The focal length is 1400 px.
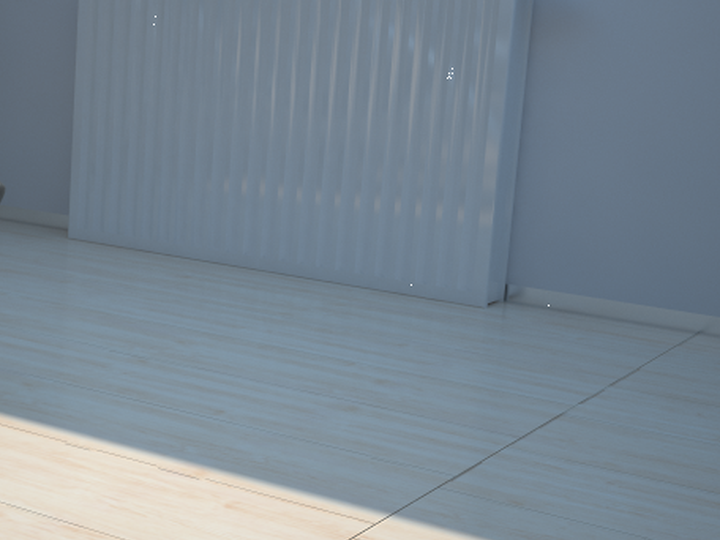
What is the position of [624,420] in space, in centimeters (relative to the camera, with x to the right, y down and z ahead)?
(43, 24, 233)

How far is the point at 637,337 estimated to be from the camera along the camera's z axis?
3.02 metres

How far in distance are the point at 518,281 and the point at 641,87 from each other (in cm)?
52

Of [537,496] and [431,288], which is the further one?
[431,288]

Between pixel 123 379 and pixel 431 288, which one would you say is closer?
pixel 123 379

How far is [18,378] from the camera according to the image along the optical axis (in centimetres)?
226

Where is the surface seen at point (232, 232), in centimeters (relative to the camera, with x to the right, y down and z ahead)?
(-32, -9, 349)

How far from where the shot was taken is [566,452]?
2.12 metres

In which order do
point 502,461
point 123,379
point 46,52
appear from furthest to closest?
point 46,52 > point 123,379 > point 502,461

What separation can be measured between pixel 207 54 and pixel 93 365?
129 cm

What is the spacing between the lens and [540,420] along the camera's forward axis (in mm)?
2286

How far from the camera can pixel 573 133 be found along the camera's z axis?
3.20 metres

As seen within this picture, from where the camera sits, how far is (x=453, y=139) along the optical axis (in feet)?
10.5

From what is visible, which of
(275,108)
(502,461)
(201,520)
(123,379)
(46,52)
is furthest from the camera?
(46,52)

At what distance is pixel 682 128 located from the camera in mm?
3089

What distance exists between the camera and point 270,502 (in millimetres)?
1773

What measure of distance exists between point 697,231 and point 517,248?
41 cm

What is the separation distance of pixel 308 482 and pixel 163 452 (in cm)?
22

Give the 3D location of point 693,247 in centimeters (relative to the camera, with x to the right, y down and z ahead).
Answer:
(71, -5, 311)

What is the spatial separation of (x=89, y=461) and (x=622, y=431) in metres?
0.87

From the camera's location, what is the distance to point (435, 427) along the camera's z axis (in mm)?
2193

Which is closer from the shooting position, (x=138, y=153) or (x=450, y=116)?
(x=450, y=116)

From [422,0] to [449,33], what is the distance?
4.0 inches
